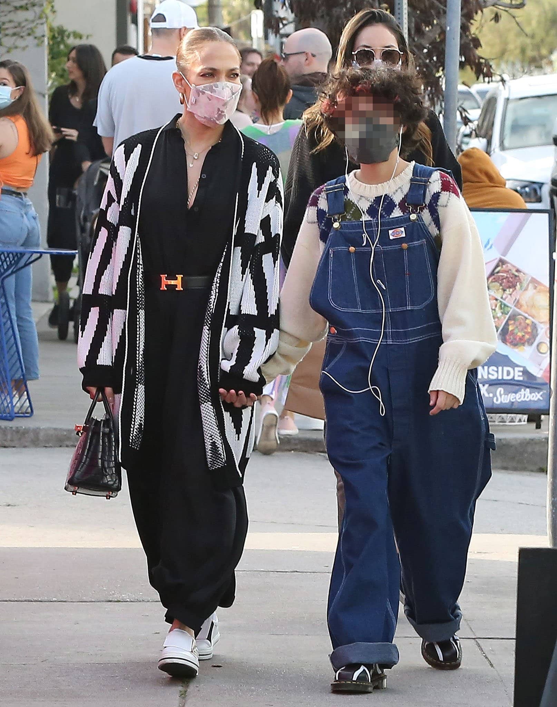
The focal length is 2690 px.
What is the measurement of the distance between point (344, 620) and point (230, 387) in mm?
789

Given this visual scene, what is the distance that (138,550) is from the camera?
10.9 meters

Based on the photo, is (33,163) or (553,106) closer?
(33,163)

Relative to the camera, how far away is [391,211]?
7.79 m

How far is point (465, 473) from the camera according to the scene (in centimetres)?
778

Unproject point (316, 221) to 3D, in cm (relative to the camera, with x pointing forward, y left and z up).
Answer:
(805, -11, 39)

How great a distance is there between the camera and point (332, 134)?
29.3ft

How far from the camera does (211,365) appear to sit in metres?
7.86

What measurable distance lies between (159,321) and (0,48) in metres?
17.5

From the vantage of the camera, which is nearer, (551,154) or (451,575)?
(451,575)

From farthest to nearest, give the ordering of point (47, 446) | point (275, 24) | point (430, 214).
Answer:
point (275, 24) → point (47, 446) → point (430, 214)

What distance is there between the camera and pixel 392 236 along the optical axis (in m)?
7.74

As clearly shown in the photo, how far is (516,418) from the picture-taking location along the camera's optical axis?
1650 cm

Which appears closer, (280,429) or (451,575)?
(451,575)

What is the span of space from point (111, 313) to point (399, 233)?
3.01 feet

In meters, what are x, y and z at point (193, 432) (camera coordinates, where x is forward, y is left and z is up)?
(7.86, 0.25, -0.23)

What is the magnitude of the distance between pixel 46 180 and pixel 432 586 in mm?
17802

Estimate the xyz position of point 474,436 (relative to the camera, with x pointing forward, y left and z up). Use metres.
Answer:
(7.79, -0.57, -0.24)

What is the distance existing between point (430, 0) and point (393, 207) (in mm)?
15468

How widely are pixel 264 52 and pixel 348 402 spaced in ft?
138

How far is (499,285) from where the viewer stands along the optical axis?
15.9 metres

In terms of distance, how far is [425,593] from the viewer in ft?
26.1

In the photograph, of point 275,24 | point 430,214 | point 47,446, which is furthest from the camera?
point 275,24
